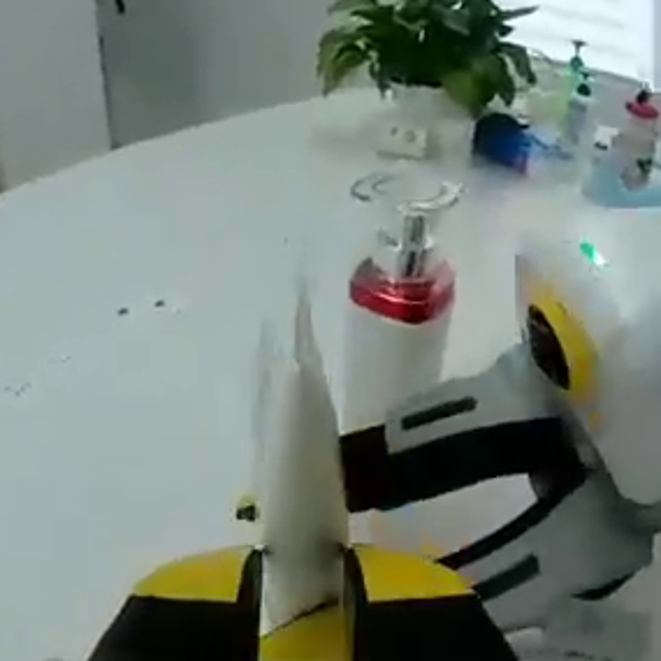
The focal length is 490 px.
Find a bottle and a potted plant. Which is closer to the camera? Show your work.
Bottle: pixel (400, 309), depth ≈ 18.9 cm
Potted plant: pixel (425, 35), depth ≈ 67.8 cm
Comparison: 18.9 < 67.8
Closer: bottle
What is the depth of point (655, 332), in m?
0.077
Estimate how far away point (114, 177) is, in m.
0.774
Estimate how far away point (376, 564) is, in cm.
9.8
